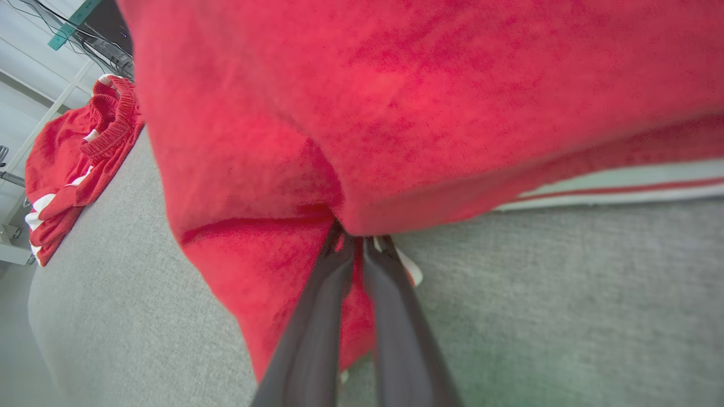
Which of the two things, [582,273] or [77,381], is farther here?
[77,381]

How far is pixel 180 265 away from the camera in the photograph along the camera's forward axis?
0.18m

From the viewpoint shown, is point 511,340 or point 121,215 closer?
point 511,340

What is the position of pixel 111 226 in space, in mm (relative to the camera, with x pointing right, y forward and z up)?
(-241, 260, -26)

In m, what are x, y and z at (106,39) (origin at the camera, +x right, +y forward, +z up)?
(-1.455, 1.508, 0.923)

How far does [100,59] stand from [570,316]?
2.47 metres

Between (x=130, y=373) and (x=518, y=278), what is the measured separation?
227mm

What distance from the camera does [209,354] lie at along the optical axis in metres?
0.14

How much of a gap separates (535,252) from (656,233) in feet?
0.12

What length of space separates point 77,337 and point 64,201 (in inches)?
6.92

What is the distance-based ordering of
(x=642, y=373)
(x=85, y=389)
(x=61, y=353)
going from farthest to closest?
(x=61, y=353) > (x=85, y=389) > (x=642, y=373)

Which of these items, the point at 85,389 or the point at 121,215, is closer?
the point at 85,389

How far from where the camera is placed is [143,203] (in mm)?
246

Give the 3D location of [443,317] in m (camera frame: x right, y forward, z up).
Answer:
(0.030, 0.099, -0.042)

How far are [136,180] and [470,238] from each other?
323 millimetres

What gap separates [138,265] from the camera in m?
0.21

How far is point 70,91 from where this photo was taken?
216.1 centimetres

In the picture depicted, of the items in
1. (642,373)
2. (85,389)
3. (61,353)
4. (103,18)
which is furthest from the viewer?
(103,18)

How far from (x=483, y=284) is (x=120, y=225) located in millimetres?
307

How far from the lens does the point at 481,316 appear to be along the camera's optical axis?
9.4 cm

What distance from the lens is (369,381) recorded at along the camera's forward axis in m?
0.10

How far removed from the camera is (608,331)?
7.9cm

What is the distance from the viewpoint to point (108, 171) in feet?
1.04
